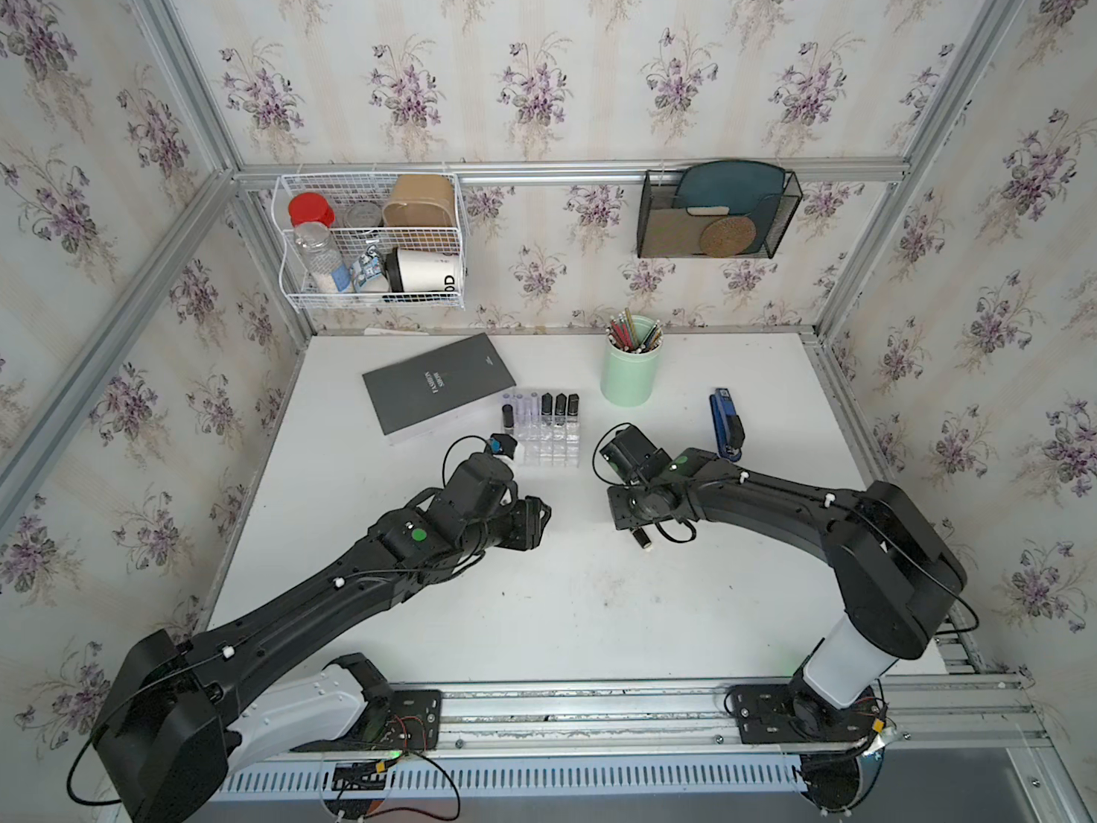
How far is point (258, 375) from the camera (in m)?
1.094
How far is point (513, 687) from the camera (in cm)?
78.7
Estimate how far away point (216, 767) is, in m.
0.418
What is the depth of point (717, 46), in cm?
84.7
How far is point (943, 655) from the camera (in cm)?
81.0
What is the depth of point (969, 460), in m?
0.879
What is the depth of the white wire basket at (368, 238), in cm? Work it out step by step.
Edge pixels: (367, 173), (370, 303)
Physical span ~ 22.5 cm
Span in pixels = sqrt((370 - 367)**2 + (303 - 173)**2) = 130 px
Focal length ~ 540 px
Depth = focal length * physical span / span in pixels = 540 * 22.5 / 130 = 93.5 cm
